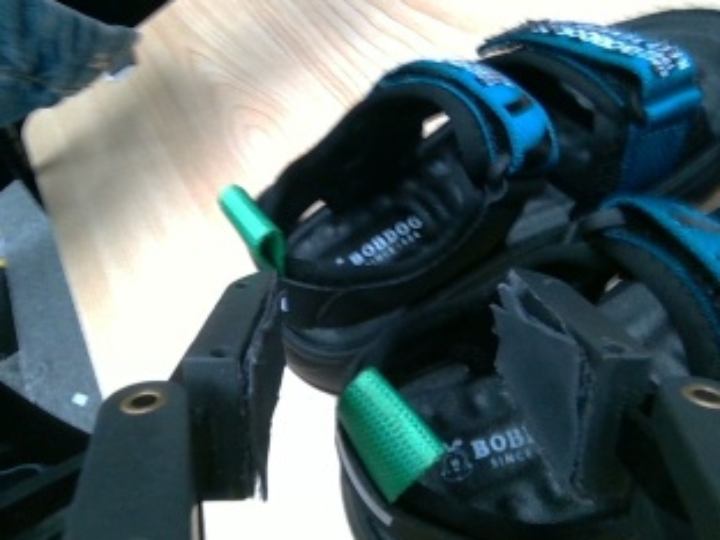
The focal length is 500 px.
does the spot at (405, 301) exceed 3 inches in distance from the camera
Yes

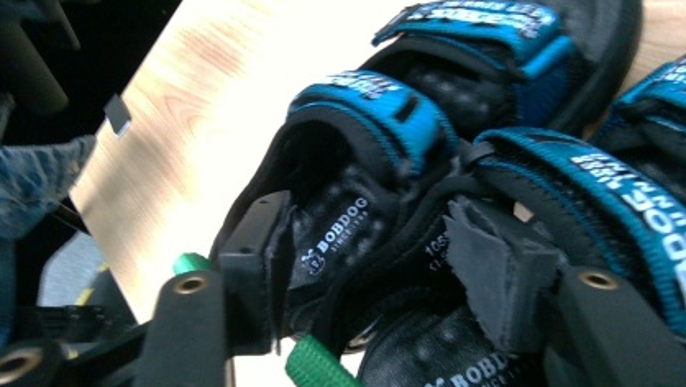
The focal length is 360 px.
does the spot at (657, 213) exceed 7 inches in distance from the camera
No

